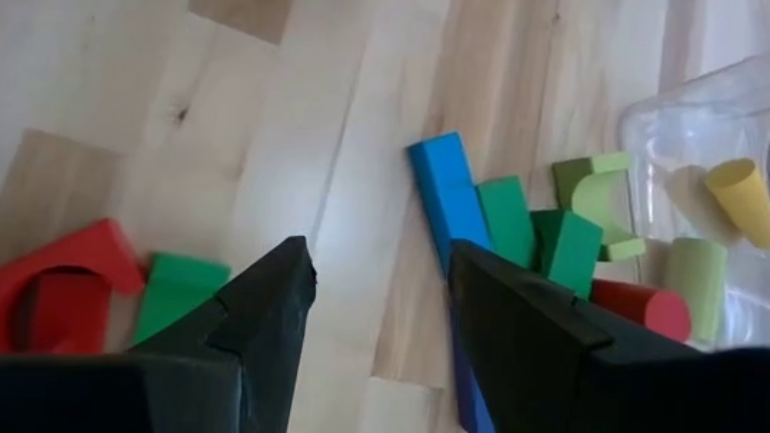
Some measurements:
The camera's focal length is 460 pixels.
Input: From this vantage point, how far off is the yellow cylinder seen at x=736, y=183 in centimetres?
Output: about 30.4 centimetres
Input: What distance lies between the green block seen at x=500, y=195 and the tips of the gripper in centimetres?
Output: about 15.9 centimetres
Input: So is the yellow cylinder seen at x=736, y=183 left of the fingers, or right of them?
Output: right
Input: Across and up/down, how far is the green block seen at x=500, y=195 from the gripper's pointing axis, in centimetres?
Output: 7.6 centimetres right and 3.9 centimetres down
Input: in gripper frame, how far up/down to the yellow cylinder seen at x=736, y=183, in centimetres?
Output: 5.4 centimetres down
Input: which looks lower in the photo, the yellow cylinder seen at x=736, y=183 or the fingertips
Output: the fingertips
